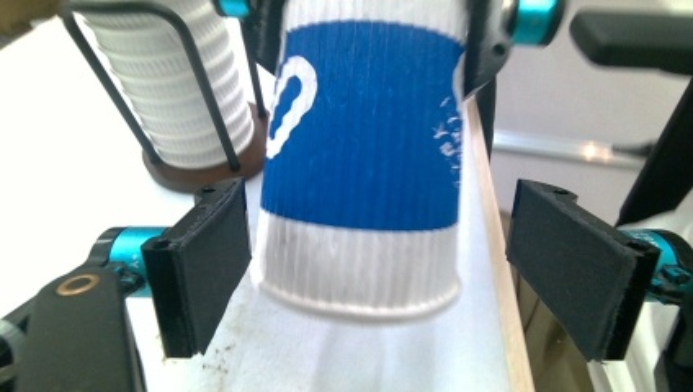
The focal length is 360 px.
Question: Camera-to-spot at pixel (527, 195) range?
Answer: 9.8 centimeters

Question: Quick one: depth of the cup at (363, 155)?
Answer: 9.3 centimeters

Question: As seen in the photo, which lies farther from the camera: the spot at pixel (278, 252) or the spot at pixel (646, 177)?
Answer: the spot at pixel (646, 177)

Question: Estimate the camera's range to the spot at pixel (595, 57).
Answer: 30.0 centimeters

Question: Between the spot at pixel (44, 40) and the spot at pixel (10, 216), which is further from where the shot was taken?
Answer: the spot at pixel (44, 40)

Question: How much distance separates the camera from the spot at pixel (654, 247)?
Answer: 6.9 centimeters

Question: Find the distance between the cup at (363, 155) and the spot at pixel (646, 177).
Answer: 43.1 centimeters

